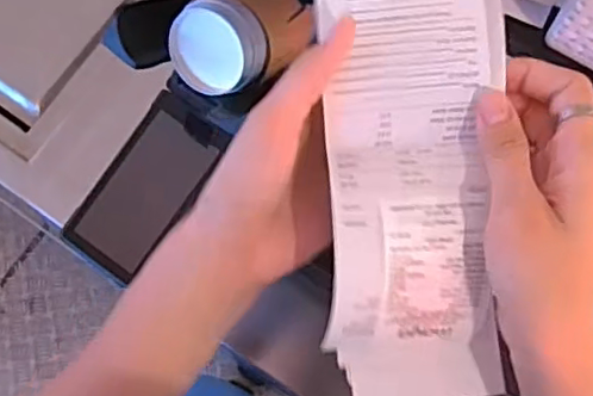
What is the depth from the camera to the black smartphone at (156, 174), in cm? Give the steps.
Opposite edges: (198, 112), (92, 259)
Real size across the view ≈ 15.3 cm
Size in the image = √((198 - 92)² + (259 - 112)²) = 181 px
Focal length ≈ 700 px
Distance = focal length · real size / size in the image = 700 · 15.3 / 181 = 59.2 cm
